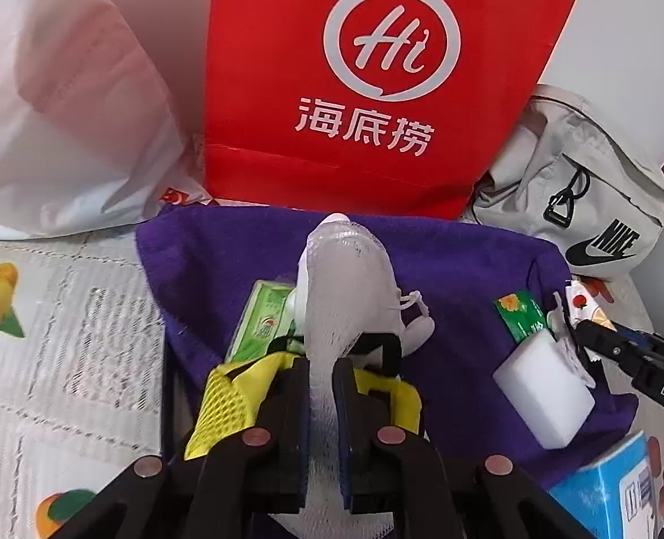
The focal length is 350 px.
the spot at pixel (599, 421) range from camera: 20.4 cm
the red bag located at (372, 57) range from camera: 18.4 cm
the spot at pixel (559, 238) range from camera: 29.9 cm
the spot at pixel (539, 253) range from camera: 28.9 cm
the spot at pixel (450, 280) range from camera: 27.3 cm
